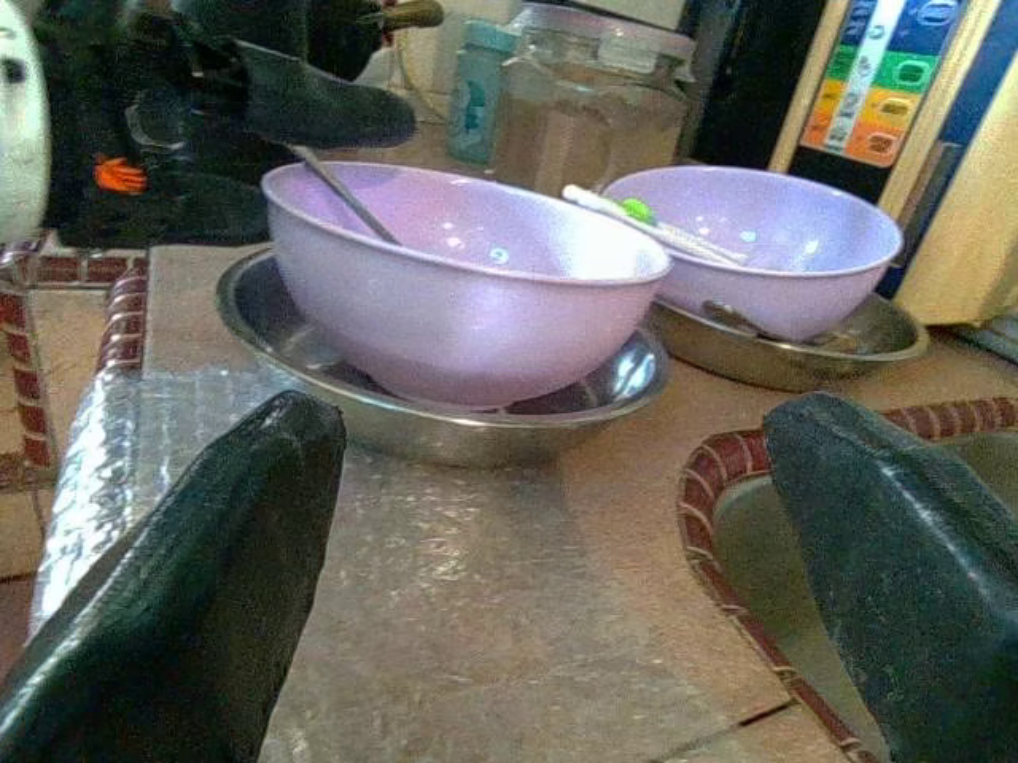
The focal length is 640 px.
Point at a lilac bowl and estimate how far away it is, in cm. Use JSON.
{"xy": [511, 290], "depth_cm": 17.4}
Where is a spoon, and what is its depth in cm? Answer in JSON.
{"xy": [303, 151], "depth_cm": 23.5}
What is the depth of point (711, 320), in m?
0.285
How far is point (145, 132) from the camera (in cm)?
17.8
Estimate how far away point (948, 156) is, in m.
0.345
